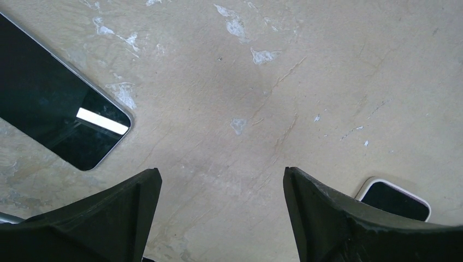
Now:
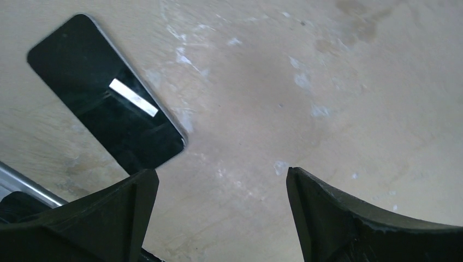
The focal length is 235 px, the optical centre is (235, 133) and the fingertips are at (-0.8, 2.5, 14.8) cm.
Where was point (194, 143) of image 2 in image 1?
[140, 119]
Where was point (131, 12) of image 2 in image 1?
out of view
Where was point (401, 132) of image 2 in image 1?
[349, 62]
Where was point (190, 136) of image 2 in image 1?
[134, 112]
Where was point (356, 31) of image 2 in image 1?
out of view
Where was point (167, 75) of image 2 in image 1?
[91, 50]
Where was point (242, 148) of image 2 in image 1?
[193, 113]
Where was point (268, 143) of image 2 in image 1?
[218, 102]
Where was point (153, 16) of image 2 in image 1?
out of view
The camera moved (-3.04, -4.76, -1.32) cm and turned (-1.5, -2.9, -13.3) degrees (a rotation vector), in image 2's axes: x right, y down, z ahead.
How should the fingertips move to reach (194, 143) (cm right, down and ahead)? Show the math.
Same point in image 1: (140, 119)
Lens distortion: small
With the camera's turn undone = (140, 119) rotated by (1.5, 2.9, 13.3) degrees = (160, 93)
Parallax in y = 93 - 143 = -50 px
Pixels from centre = 93 - 133 = -40 px
Depth = (focal length * move down - pixels from centre * move ahead) / parallax = (235 * (-4.76) - (-40) * (-1.32)) / (-50) = (-1118.6 - 52.8) / (-50) = -1171.4 / (-50) = 23.4 cm
Right of the camera = (x - centre x) * depth / focal length = (194 - 235) * 23.4 / 235 = -4.1 cm
Down from the camera = (y - centre y) * depth / focal length = (143 - 133) * 23.4 / 235 = 1.0 cm
Offset = (right, down, depth) - fingertips = (-4.1, 1.0, 23.4) - (-0.8, 2.5, 14.8) = (-3.3, -1.5, 8.6) cm
Would closing now pinch that exact spot? no
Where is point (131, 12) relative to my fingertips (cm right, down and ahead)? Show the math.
Same point in image 1: out of view, so can't triangulate
Estimated depth ~ 19.9 cm
Right of the camera ~ -8.9 cm
Down from the camera ~ -10.4 cm
Offset = (right, down, depth) - fingertips = (-8.9, -10.4, 19.9) - (-0.8, 2.5, 14.8) = (-8.1, -12.9, 5.1) cm
Would closing now pinch that exact spot? no
